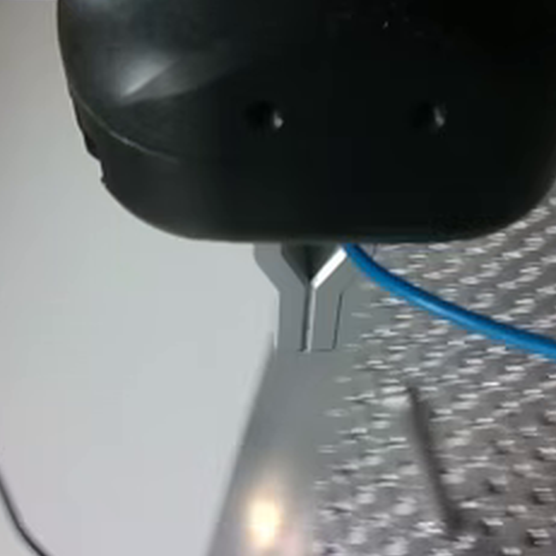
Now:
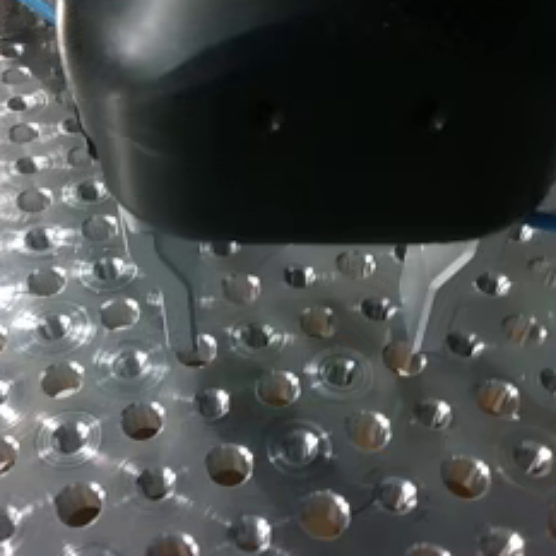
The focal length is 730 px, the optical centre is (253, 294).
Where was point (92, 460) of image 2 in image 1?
out of view
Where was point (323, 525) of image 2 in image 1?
out of view
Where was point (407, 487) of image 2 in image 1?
out of view
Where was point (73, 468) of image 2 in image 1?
out of view
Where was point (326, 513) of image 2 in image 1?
out of view
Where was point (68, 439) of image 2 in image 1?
out of view
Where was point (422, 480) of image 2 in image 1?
out of view
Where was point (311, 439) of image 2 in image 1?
out of view
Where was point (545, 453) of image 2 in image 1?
out of view
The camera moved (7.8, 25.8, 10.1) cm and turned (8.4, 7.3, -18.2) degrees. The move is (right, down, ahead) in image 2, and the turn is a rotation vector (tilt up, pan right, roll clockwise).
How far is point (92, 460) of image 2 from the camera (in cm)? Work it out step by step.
Match in image 1: out of view, so can't triangulate
Estimated depth ≈ 14.0 cm
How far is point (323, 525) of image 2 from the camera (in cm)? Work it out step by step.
Match in image 1: out of view, so can't triangulate
Estimated depth ≈ 13.2 cm
